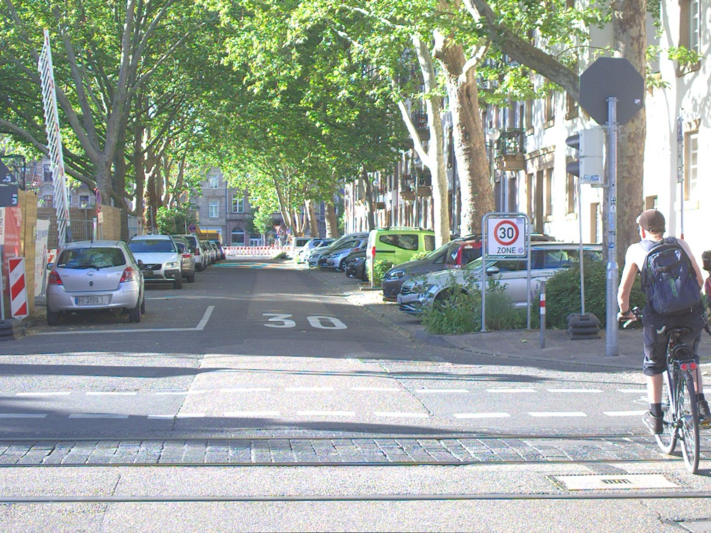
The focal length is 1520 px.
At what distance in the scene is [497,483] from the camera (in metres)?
9.90

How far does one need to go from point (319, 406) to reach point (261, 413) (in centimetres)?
67

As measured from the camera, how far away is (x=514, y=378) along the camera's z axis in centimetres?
1754

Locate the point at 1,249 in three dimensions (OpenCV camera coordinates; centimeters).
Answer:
(-604, -29, 2596)

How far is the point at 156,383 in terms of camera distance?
16580 mm

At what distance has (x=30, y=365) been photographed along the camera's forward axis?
19060mm

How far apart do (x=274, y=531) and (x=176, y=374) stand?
9674 mm

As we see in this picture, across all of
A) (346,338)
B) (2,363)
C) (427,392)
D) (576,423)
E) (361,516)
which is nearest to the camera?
(361,516)

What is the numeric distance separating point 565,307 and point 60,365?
8.50m

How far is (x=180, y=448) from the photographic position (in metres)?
11.7

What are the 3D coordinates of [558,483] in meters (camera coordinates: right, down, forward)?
(1.32, 1.40, 9.94)

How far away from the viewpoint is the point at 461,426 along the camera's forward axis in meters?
13.3

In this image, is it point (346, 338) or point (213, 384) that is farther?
point (346, 338)

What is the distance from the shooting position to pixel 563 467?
10.8 metres

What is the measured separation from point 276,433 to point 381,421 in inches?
44.3

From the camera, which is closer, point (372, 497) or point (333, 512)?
point (333, 512)

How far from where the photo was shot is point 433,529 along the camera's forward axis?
837 cm

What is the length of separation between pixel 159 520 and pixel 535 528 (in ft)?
6.85

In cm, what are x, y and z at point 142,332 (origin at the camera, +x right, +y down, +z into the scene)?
(-347, 106, 2476)

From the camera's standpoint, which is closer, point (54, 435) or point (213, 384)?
point (54, 435)

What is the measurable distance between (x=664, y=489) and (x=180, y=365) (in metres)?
10.1

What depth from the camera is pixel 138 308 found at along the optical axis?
1099 inches

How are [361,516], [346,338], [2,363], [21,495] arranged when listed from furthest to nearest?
[346,338]
[2,363]
[21,495]
[361,516]
